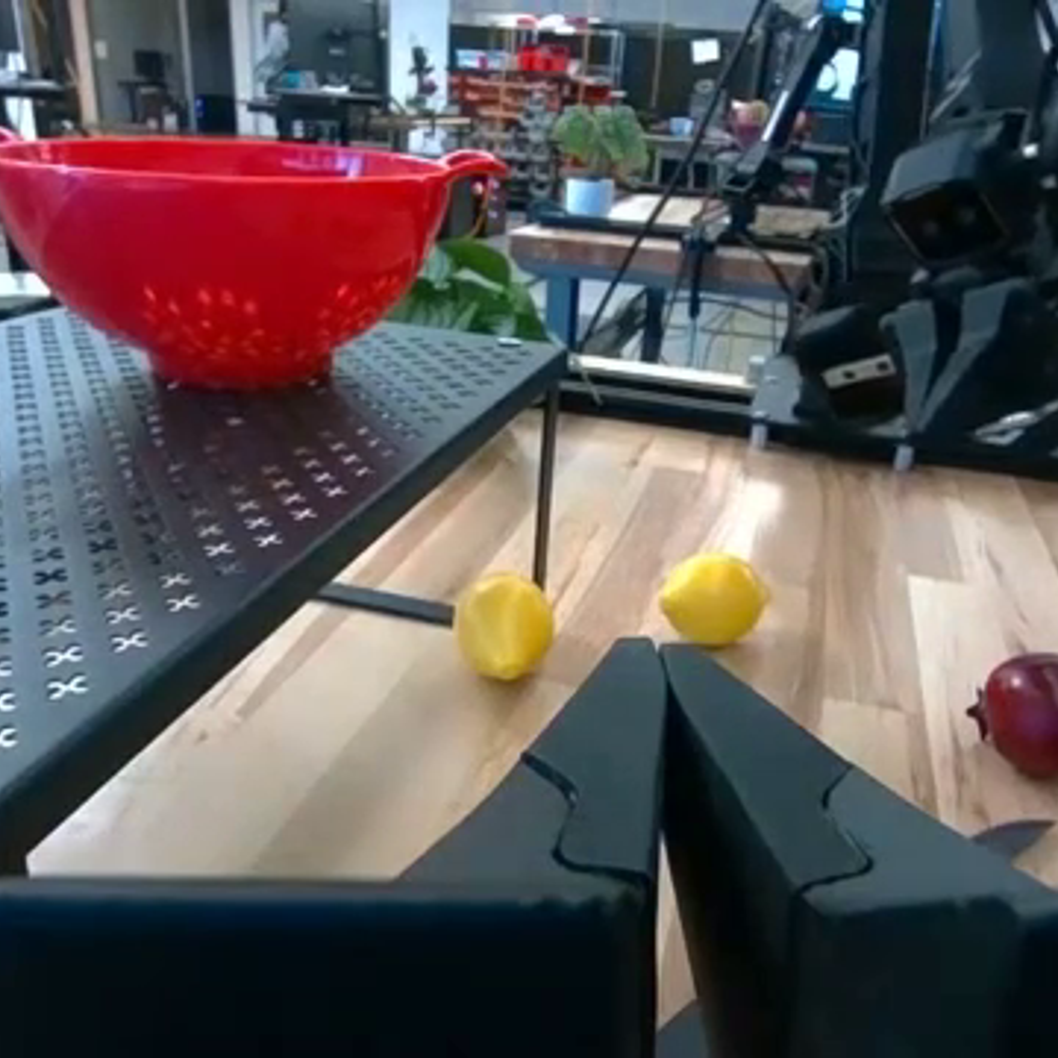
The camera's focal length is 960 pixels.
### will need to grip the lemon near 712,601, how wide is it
4.6 cm

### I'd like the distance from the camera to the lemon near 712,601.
45.1 cm

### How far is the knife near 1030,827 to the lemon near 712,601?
16.3 cm

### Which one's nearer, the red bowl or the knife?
The red bowl

